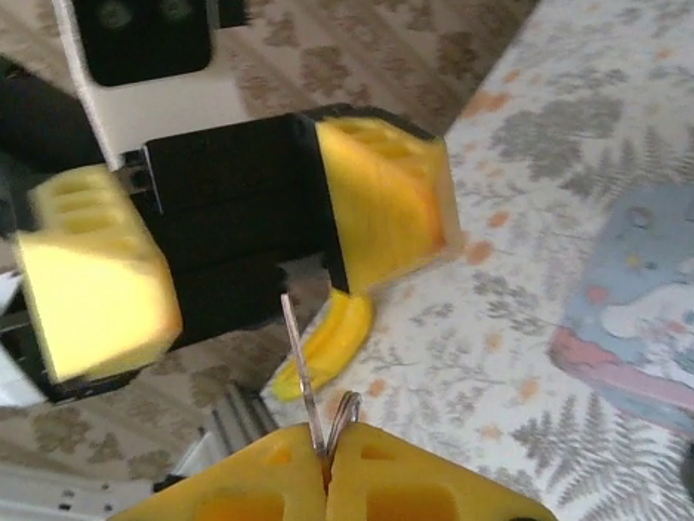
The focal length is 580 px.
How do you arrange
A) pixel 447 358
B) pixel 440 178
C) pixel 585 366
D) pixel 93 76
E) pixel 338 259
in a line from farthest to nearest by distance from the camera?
pixel 447 358, pixel 585 366, pixel 338 259, pixel 93 76, pixel 440 178

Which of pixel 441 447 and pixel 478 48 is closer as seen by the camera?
pixel 441 447

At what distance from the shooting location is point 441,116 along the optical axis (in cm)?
81.5

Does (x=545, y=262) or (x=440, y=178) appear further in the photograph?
(x=545, y=262)

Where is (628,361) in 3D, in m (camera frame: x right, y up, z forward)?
(0.149, -0.054, 0.316)

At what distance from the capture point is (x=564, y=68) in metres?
0.63

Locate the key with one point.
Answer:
[301, 367]

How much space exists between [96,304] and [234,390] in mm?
698

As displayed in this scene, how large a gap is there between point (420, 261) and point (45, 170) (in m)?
0.17

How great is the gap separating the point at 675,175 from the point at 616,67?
0.17m

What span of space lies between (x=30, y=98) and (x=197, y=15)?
98 millimetres

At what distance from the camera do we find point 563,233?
0.50 metres

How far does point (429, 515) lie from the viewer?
0.07 metres

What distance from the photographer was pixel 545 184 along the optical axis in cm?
55.1

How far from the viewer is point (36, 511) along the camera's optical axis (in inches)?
15.37

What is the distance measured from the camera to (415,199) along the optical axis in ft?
0.47

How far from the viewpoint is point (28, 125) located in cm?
22.3

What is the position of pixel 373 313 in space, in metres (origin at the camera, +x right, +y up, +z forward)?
(0.028, -0.057, 0.639)

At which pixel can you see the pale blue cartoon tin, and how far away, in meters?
(691, 311), 0.306 meters
